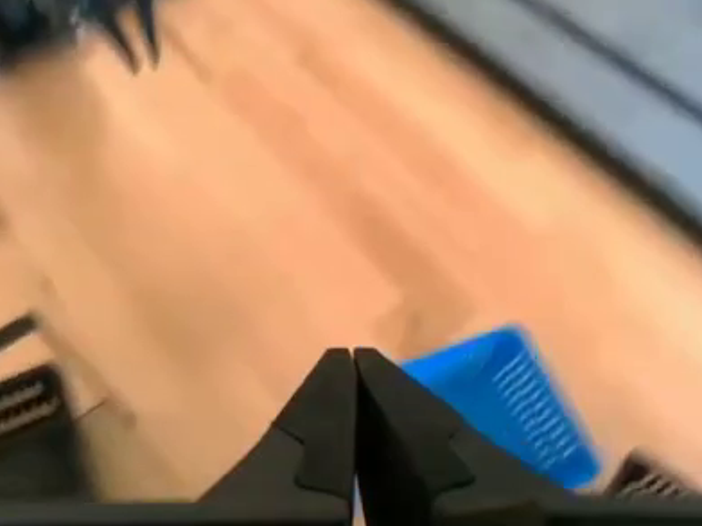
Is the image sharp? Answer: No, it's quite blurry.
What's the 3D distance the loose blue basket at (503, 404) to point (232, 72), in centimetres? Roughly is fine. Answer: 44 cm
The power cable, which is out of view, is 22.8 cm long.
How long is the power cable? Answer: The power cable is 22.8 cm long.
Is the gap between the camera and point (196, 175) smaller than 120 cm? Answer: Yes
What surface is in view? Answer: It is a light, wood-toned surface that looks like a tabletop or floor.
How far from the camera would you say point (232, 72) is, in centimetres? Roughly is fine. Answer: 63 cm
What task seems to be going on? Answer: The gripper may be reaching for or moving over a plastic container, but the exact task isn't clear.
